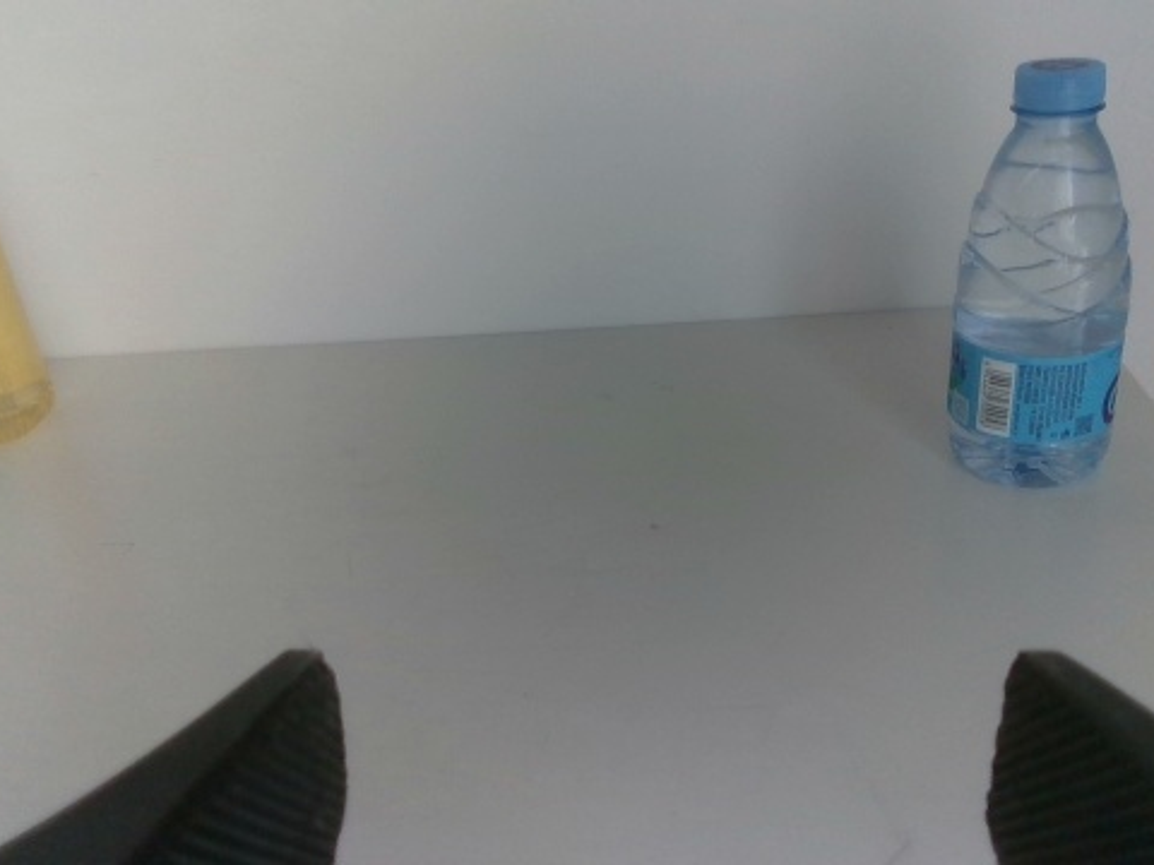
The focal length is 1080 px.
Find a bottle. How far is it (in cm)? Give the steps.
Position in the image: (1039, 311)
Edge pixels: (1019, 483), (1072, 59)
Size in the image = √((1072 - 1019)² + (483 - 59)²) = 427 px
Real size ≈ 16.4 cm
Distance = focal length × real size / size in the image = 1080 × 16.4 / 427 = 41.5 cm
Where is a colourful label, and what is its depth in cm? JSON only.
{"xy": [1034, 400], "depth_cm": 41.7}
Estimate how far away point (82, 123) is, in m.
0.594
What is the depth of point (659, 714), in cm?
35.0
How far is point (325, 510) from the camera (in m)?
0.486
